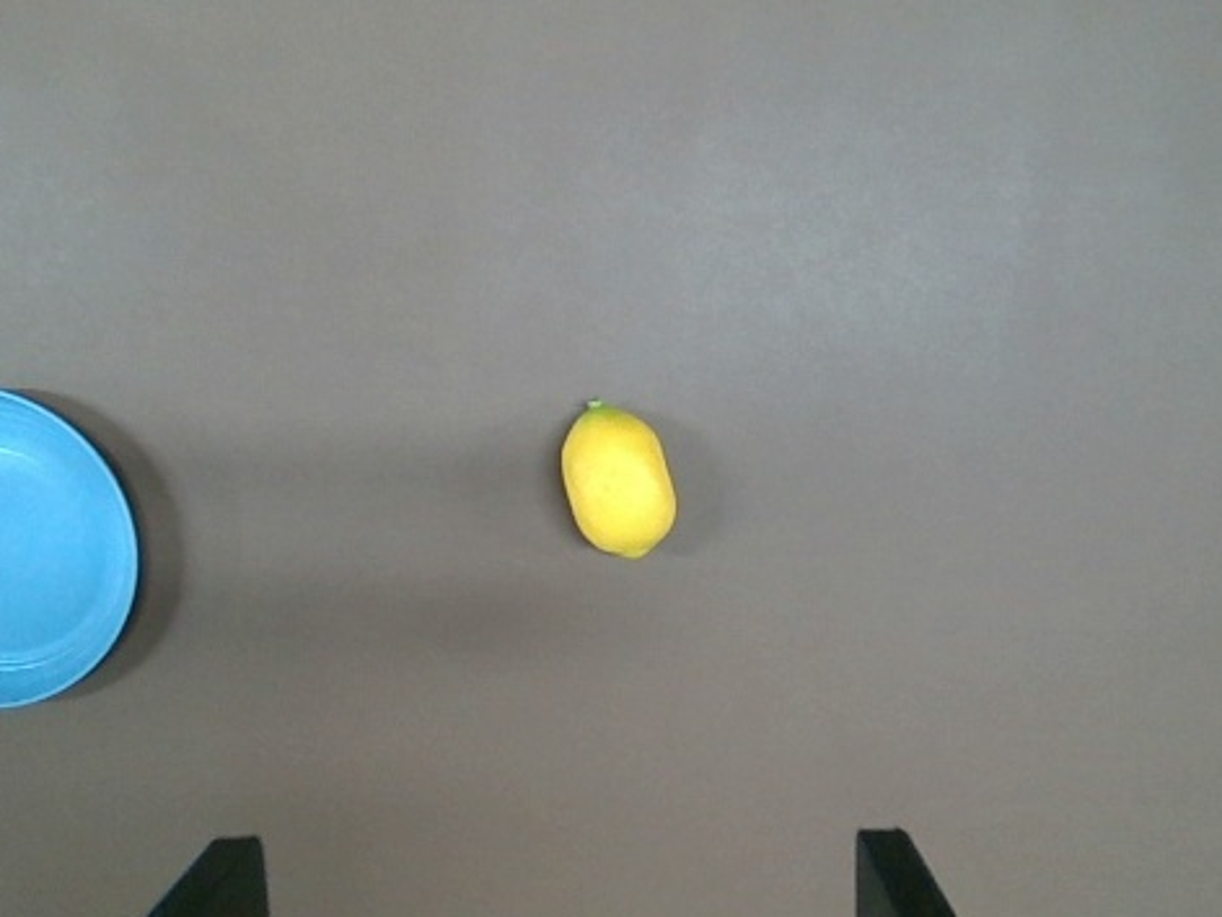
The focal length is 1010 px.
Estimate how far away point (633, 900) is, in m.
0.649
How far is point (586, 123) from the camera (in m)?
0.580
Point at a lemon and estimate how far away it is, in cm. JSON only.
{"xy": [614, 470], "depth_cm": 54.9}
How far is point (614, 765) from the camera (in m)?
0.636
